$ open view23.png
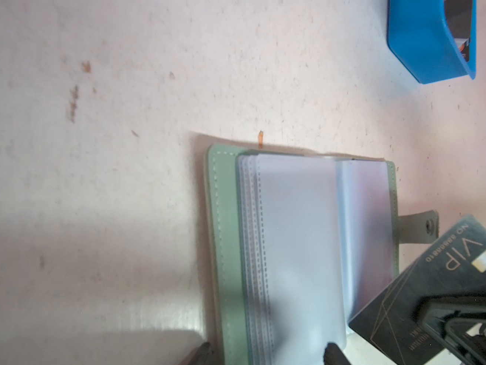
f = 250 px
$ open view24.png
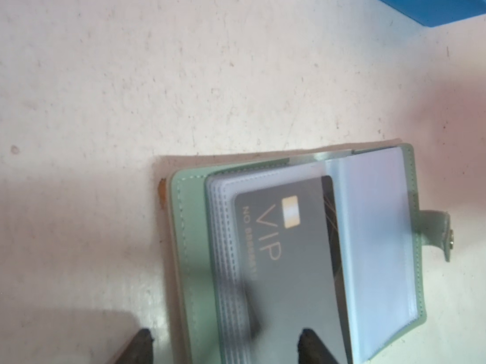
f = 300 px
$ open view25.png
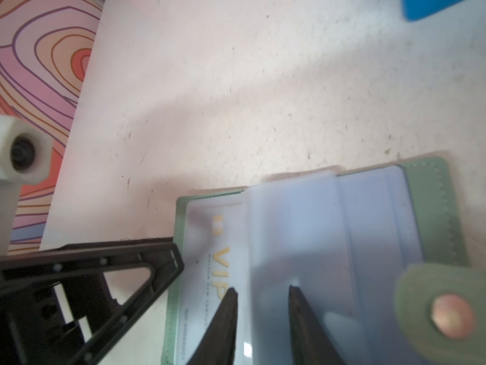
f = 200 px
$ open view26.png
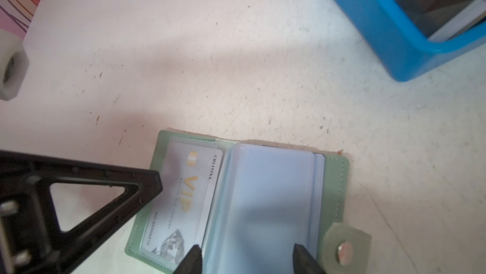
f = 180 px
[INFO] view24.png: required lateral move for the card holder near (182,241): left
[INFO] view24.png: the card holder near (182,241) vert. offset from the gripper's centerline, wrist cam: 3 cm up
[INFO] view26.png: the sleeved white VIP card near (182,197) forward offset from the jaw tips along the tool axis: 5 cm
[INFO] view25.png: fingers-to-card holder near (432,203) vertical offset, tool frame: 5 cm up
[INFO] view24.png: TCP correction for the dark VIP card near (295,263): 3 cm right; 1 cm up
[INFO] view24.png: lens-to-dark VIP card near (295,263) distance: 12 cm
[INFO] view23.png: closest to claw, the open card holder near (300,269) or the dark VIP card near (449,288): the open card holder
